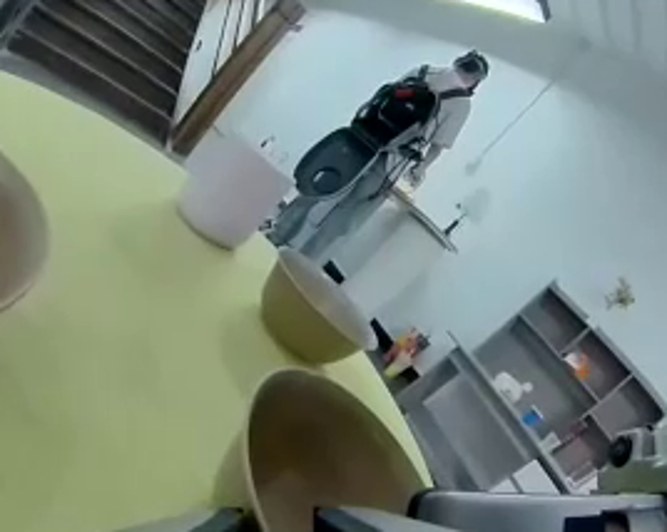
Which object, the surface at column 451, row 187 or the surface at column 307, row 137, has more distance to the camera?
the surface at column 307, row 137
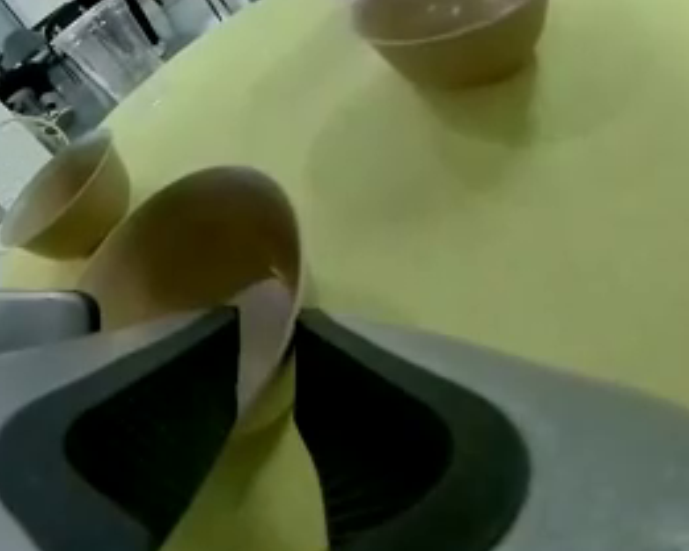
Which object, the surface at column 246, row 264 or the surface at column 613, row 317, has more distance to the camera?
the surface at column 246, row 264
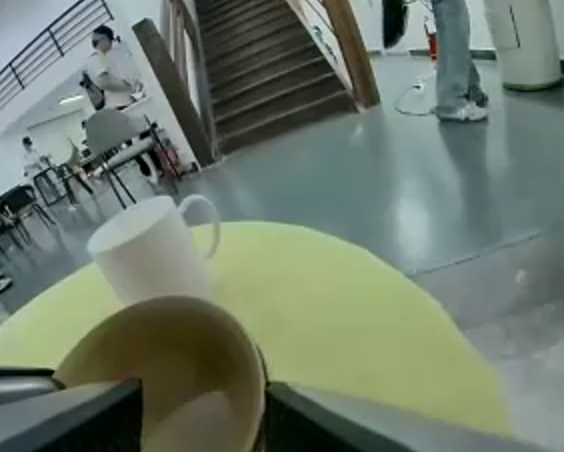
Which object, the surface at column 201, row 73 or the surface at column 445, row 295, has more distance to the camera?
the surface at column 201, row 73
